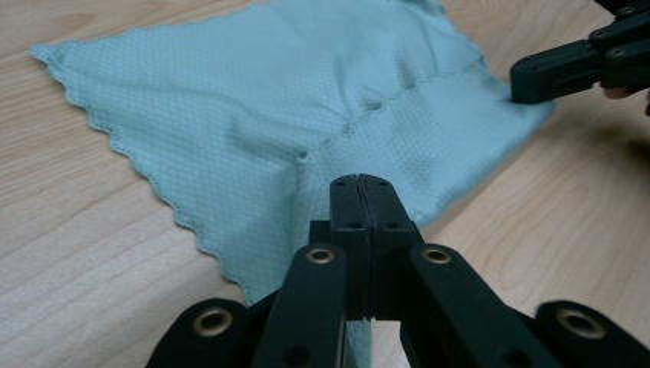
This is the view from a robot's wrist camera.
Query: Report the depth value at the point at 442,32.
Options: 25 cm | 84 cm | 37 cm | 56 cm
Result: 25 cm
Query: I want to know how far the point at 92,128 is from the camera.
Options: 6 cm | 9 cm | 14 cm | 4 cm
Result: 14 cm
Query: Do you think the point at 86,190 or the point at 532,108 is closer to the camera?
Options: the point at 86,190 | the point at 532,108
Result: the point at 86,190
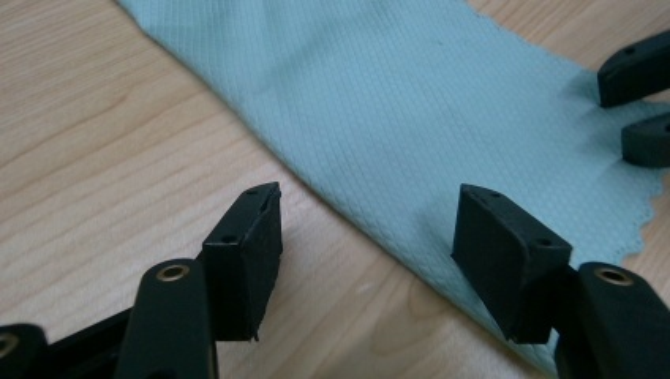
Query: Report the depth value at the point at 127,160.
Options: 12 cm | 109 cm | 25 cm | 53 cm
Result: 12 cm
Query: I want to know how far the point at 575,251 is from the camera.
Options: 5 cm | 20 cm | 10 cm | 2 cm
Result: 10 cm
Query: Do you think the point at 56,63 or the point at 501,363 is closer to the camera?
Options: the point at 56,63 | the point at 501,363
Result: the point at 501,363
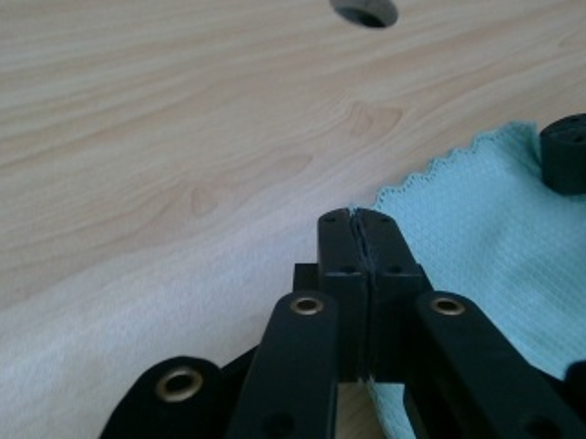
Query: Report the depth value at the point at 284,194.
Options: 29 cm | 71 cm | 46 cm | 19 cm
Result: 19 cm
Query: I want to know how far the point at 237,396 is from the camera.
Options: 11 cm | 4 cm | 6 cm
Result: 6 cm
Query: Do you think the point at 187,94 or the point at 356,41 is closer to the camera?
Options: the point at 356,41 | the point at 187,94
Result: the point at 187,94
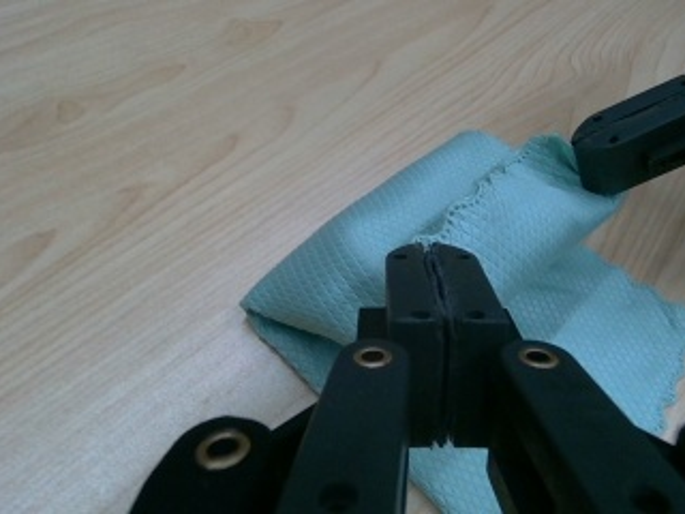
Query: Report the depth value at the point at 356,31.
Options: 28 cm | 19 cm | 12 cm
Result: 28 cm
Query: I want to know how far the point at 69,230 is from the camera.
Options: 6 cm | 18 cm | 31 cm | 11 cm
Result: 18 cm
Query: Do you think the point at 343,298 or the point at 512,97 is closer to the camera?
Options: the point at 512,97 | the point at 343,298
Result: the point at 343,298
